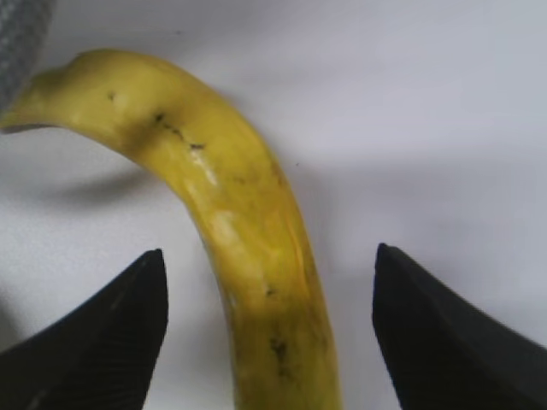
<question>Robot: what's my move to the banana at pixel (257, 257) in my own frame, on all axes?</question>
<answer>0.4cm left; 0.2cm up; 0.8cm forward.</answer>
